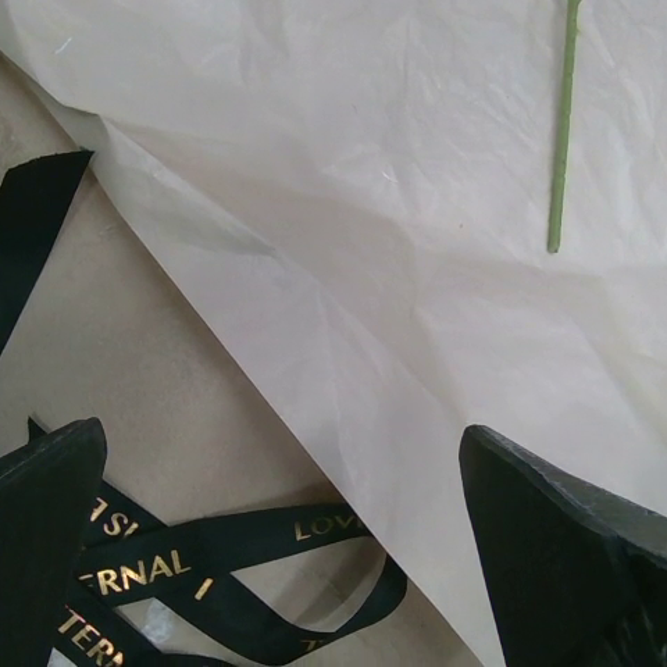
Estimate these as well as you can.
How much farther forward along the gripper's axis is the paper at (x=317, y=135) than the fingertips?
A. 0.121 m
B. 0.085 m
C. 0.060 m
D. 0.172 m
D
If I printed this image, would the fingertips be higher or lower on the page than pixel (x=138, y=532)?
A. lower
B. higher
B
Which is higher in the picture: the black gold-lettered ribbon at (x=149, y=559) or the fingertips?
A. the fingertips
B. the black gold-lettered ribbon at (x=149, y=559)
A
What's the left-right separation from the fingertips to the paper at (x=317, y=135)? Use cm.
right 1.0 cm
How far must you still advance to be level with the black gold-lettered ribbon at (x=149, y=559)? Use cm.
1.4 cm
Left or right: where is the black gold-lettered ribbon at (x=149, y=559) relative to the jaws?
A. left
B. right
A
